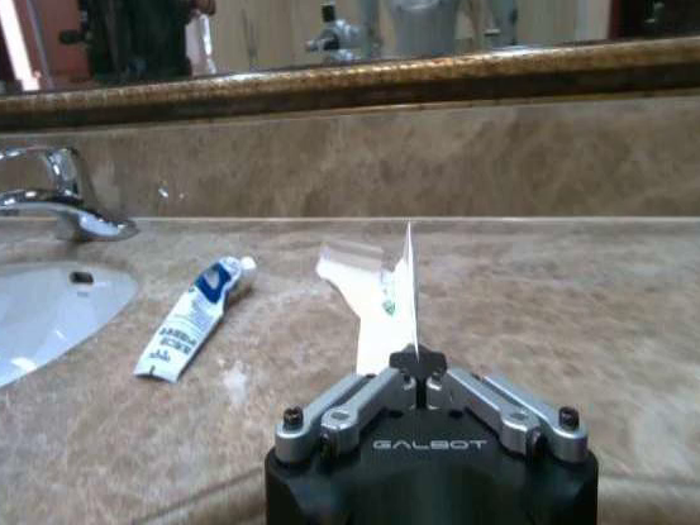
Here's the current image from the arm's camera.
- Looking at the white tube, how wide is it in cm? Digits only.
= 4.4
